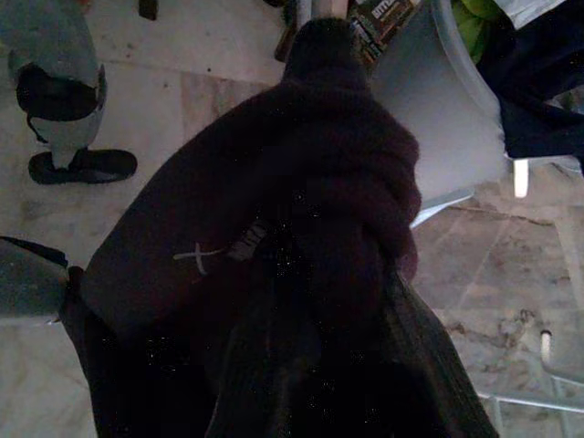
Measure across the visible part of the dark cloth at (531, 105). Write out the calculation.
Physical size ≈ 13.5 cm
Edges: (531, 22), (531, 156)
Size in the image = 156 - 22 = 134 px
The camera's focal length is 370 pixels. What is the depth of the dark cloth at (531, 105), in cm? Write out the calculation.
Distance from the camera = focal length × physical size / size in the image = 370 × 13.5 / 134 = 37.3 cm
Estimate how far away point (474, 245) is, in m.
1.101
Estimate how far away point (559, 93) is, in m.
0.393
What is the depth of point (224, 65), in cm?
93.5
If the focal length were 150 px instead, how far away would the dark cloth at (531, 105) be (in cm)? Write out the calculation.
Distance from the camera = focal length × physical size / size in the image = 150 × 13.5 / 134 = 15.1 cm
